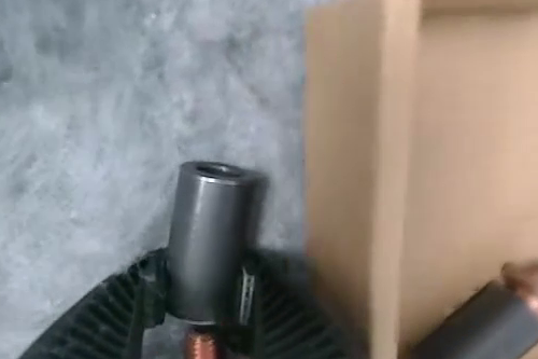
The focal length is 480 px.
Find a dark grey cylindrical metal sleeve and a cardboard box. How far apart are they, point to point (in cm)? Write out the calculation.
Dark grey cylindrical metal sleeve: at (214, 211), depth ~ 11.0 cm
Cardboard box: at (434, 104), depth ~ 13.4 cm
Difference across the image ~ 6.6 cm
Depth difference = 13.4 - 11.0 = 2.4 cm
Distance = sqrt(difference across the image**2 + depth difference**2) = sqrt(6.6**2 + 2.4**2) = 7.0 cm
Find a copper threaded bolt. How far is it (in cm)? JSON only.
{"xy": [202, 355], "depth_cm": 12.2}
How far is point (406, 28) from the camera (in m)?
0.082
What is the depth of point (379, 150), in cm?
8.8
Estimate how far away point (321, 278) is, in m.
0.126
